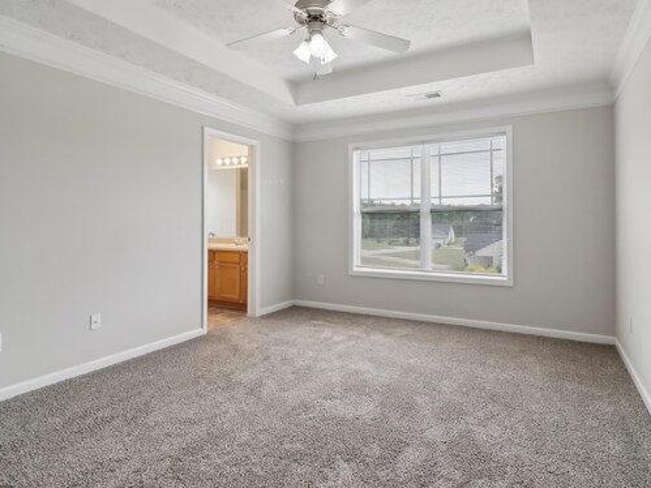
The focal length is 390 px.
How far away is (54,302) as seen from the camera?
3.02m

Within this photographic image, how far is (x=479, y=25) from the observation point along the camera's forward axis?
308 centimetres

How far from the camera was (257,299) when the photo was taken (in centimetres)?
504

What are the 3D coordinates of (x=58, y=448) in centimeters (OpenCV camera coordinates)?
(-141, 108, 217)

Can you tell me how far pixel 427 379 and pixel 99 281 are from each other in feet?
9.04

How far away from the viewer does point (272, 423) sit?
2.39m

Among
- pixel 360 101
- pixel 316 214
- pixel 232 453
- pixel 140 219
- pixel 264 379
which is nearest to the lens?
pixel 232 453

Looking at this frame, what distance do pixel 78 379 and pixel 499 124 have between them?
461cm

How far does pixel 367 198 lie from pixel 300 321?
6.01 feet

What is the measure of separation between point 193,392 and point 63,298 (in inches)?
49.1

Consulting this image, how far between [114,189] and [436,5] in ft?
9.72

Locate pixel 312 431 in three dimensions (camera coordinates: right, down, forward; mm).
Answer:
(-70, 1076, 2292)

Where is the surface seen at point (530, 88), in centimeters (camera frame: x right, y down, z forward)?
(208, -158, 385)

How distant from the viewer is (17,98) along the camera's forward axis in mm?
2778

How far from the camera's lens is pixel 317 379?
3.06 meters

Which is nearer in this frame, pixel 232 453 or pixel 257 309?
pixel 232 453

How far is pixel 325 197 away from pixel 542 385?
3460mm

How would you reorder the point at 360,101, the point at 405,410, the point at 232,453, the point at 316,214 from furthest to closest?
1. the point at 316,214
2. the point at 360,101
3. the point at 405,410
4. the point at 232,453

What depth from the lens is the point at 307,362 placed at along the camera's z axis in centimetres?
342

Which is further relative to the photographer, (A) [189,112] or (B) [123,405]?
(A) [189,112]

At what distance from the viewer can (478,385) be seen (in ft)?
9.42

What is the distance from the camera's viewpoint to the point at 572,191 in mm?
3853
